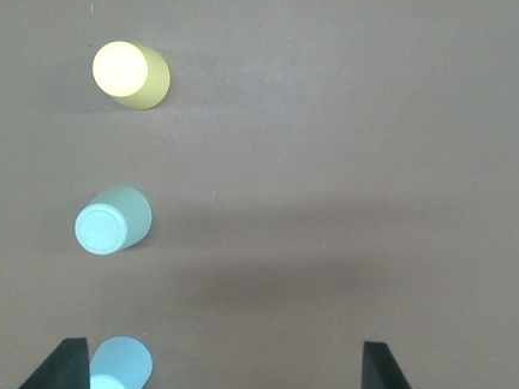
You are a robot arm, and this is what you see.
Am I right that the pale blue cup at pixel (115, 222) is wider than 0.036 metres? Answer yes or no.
Yes
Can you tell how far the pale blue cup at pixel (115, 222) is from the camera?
0.490 metres
